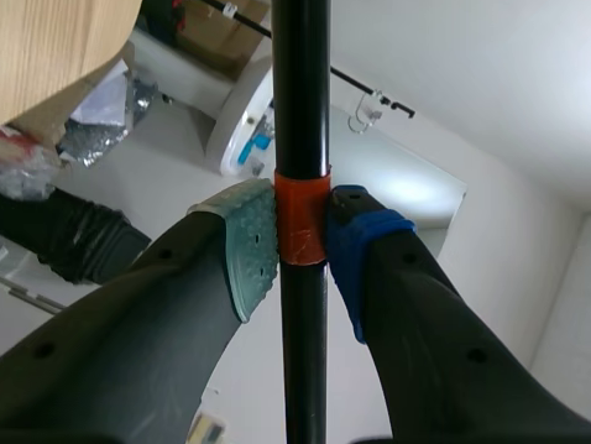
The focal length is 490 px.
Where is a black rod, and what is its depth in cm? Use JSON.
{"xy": [302, 78], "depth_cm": 10.7}
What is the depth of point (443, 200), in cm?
262.9
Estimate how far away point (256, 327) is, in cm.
224.3
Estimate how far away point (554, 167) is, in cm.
247.9
